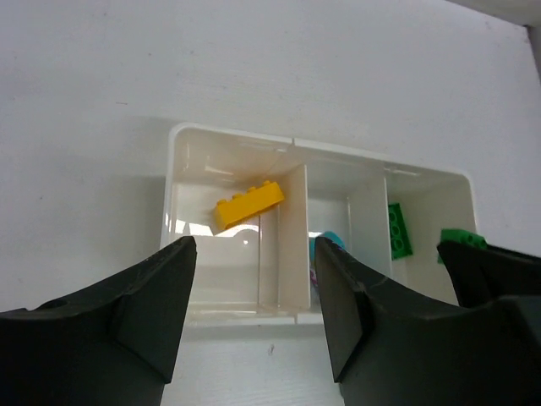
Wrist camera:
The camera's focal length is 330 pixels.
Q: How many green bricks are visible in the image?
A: Two
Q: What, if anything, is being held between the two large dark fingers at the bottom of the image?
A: Nothing is being held between the two large fingers, which are spread apart.
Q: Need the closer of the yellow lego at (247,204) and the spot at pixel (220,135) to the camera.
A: spot at pixel (220,135)
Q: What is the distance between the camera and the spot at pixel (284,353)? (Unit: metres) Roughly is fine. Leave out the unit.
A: 0.32
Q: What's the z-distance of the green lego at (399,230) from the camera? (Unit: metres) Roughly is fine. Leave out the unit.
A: 0.38
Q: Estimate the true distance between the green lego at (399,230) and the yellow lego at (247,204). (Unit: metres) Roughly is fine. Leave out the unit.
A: 0.19
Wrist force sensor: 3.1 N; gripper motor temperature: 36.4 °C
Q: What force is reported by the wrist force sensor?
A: The wrist force sensor reports a force of 3.1 N.
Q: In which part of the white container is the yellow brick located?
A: In the large left compartment
